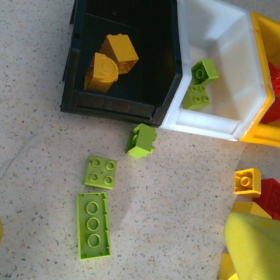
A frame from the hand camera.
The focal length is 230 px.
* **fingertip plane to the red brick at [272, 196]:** 18 centimeters.
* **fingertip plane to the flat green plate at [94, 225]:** 10 centimeters.
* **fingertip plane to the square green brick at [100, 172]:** 13 centimeters.
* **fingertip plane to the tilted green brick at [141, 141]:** 16 centimeters.
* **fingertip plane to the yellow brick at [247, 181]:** 19 centimeters.
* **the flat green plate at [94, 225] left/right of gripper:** Left.
